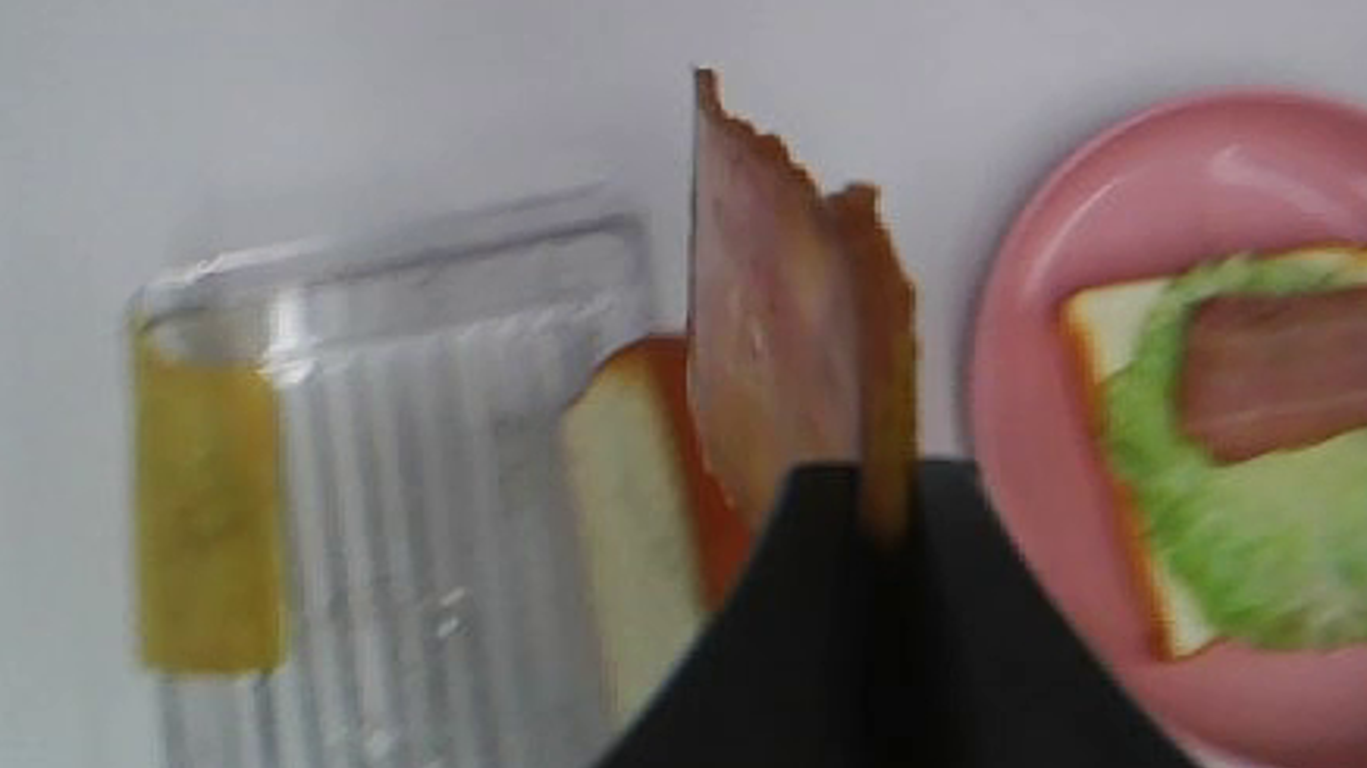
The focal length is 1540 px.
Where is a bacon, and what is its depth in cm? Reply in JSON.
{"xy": [1302, 368], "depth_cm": 47.1}
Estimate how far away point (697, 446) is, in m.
0.327
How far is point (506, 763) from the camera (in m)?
0.422
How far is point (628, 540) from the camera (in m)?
0.379
